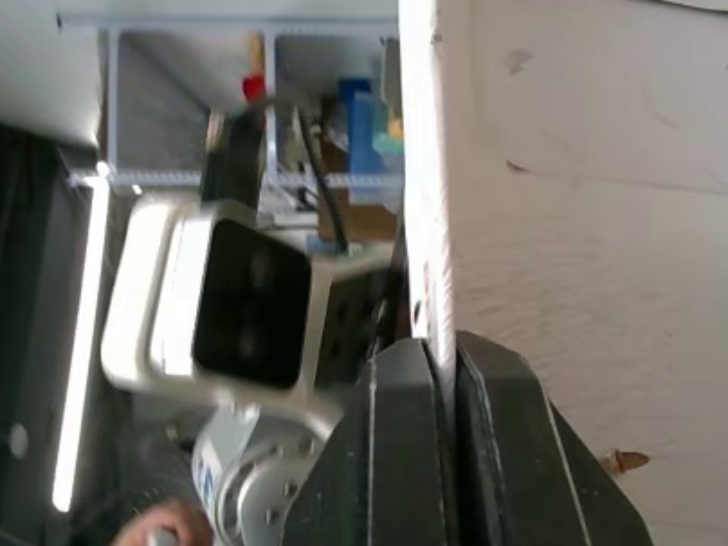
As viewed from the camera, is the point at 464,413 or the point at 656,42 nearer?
the point at 464,413

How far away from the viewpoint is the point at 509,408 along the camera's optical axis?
7.0cm

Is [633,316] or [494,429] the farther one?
[633,316]

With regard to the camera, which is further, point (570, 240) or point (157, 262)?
point (157, 262)

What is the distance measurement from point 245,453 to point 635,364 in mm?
160

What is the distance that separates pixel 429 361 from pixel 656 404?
0.174 feet

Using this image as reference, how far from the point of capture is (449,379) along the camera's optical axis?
0.080 meters

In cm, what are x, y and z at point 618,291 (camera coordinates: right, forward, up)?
(4.4, 12.2, -0.3)

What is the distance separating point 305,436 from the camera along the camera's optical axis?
0.829 ft

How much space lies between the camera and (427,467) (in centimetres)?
6.4

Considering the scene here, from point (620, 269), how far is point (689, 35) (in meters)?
0.059

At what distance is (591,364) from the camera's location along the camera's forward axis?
0.117 metres

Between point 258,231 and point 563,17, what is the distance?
0.284ft

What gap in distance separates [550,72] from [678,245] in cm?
4.0

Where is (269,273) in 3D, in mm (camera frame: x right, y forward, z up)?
(-24, 187, 0)

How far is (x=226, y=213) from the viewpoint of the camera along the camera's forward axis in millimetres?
170

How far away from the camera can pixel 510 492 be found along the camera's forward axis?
62mm

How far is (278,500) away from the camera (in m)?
0.249

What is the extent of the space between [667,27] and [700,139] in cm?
2.5

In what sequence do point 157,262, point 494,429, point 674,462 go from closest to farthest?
point 494,429 < point 674,462 < point 157,262

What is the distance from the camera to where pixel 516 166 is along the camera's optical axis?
5.06 inches

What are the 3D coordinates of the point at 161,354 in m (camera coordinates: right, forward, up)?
(-0.047, 0.165, -0.019)

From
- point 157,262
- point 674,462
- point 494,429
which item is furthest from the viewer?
point 157,262
